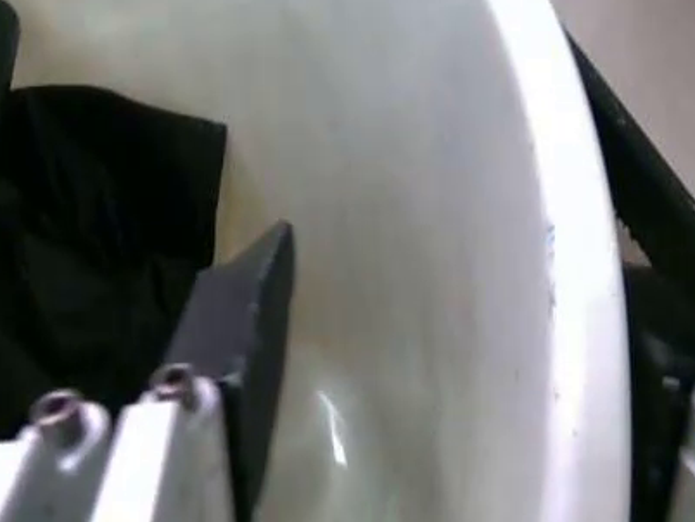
What distance separates the spot at (x=192, y=165) from the camera, in centimeters? Digits only. 18.4
How far is the spot at (x=52, y=132) from where the picture was taken, in centimeters? Digits only. 18.1
How do the spot at (x=59, y=12) and the spot at (x=628, y=40) compare, which is closer to the camera? spot at (x=59, y=12)
How far is the spot at (x=78, y=159) from where the picture was taken, in centimeters? Digits only. 18.6
Measure the spot at (x=78, y=159) to the spot at (x=59, y=12), straight line. I need it in centimeters. Digits only. 3.5
what is distance between the spot at (x=407, y=123) and the spot at (x=52, y=132)
I need it in centimeters. Digits only. 11.9
Not the pixel distance, the real one: how far is the spot at (x=192, y=165) from the spot at (x=159, y=14), in centimeters? Digits only. 3.6
The spot at (x=407, y=123) is it farther from camera than the spot at (x=159, y=14)? Answer yes or no. no
